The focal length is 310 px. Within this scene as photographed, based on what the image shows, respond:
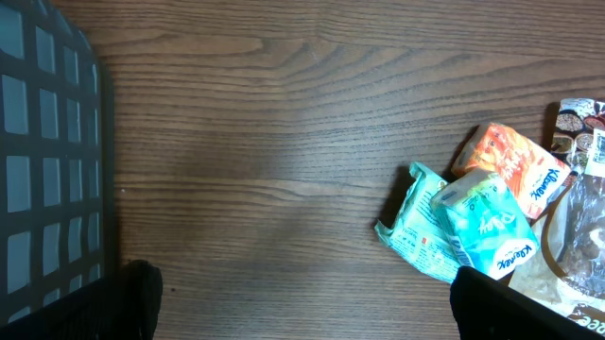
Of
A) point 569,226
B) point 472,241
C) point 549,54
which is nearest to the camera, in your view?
point 472,241

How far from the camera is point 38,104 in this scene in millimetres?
154

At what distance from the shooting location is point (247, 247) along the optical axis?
26.7cm

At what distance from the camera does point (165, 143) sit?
263 millimetres

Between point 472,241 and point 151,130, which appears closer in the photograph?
point 472,241

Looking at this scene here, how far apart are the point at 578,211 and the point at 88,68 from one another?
0.39 metres

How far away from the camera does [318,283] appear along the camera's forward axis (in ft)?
0.89

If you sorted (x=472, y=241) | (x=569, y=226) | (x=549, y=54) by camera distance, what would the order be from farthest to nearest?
(x=549, y=54), (x=569, y=226), (x=472, y=241)

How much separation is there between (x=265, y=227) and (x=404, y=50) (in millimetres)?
199

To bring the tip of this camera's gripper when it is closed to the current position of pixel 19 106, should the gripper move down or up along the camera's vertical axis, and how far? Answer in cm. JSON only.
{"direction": "up", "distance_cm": 6.4}

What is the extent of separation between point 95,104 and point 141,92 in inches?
2.18

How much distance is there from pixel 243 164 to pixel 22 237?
0.497ft

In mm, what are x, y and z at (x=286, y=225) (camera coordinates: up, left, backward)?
(-47, 15, -268)

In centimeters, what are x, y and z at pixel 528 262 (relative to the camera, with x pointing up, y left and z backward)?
(-7.9, -19.5, -26.4)

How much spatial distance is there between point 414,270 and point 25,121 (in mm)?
288

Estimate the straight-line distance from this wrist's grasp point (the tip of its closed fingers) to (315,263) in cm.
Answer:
18.1

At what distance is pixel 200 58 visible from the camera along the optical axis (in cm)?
26.4

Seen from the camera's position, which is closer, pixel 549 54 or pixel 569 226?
pixel 569 226

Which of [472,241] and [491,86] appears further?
[491,86]

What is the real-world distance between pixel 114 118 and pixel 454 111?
29.8 cm

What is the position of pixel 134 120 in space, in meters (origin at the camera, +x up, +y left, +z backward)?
(0.043, 0.145, -0.262)

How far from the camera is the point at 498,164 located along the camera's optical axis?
251 mm

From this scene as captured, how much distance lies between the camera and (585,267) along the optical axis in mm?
246

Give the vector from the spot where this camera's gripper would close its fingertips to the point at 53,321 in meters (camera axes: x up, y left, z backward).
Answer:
(0.004, 0.048, 0.036)

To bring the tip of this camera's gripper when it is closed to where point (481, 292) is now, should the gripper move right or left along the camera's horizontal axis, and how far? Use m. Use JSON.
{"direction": "right", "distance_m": 0.048}

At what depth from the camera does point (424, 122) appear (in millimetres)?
273

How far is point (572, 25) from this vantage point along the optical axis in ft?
0.92
